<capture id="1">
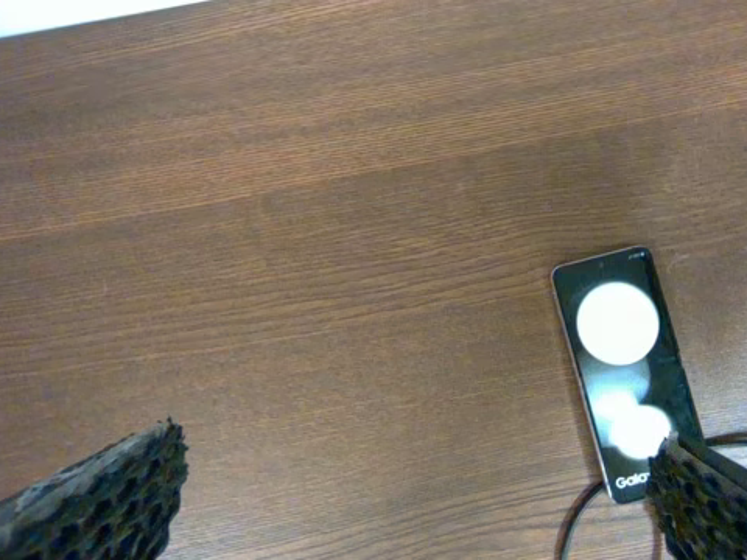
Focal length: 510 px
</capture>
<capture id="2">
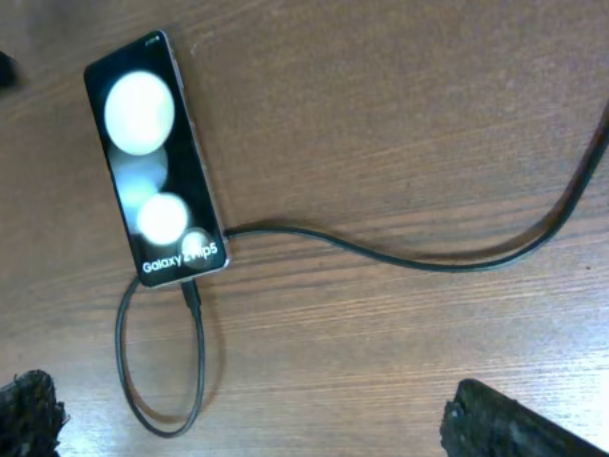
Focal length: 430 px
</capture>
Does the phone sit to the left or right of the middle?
left
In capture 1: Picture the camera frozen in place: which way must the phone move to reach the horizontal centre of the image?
left
